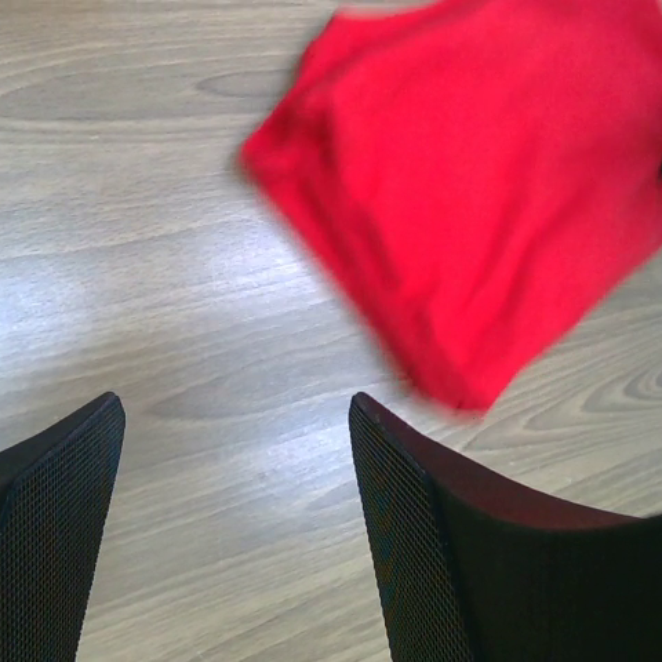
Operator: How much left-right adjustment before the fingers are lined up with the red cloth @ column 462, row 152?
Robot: 12.3cm to the right
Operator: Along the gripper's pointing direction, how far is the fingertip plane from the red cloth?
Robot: about 19.3cm
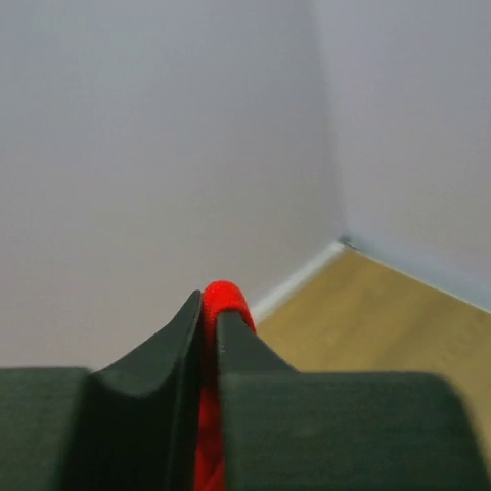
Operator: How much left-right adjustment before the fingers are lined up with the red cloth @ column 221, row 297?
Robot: 0.4cm to the right
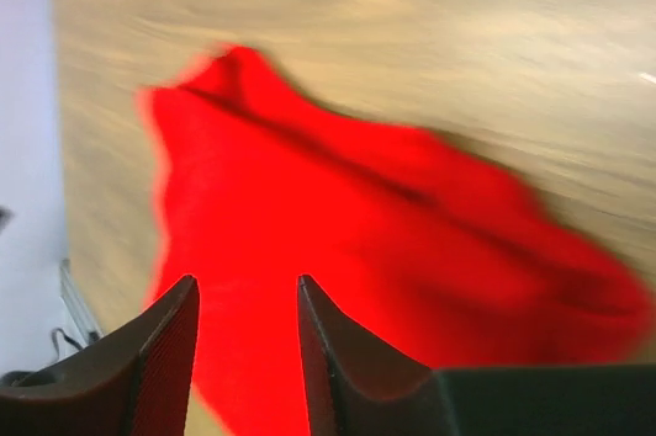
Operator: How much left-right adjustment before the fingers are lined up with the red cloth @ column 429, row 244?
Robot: 6.1cm to the right
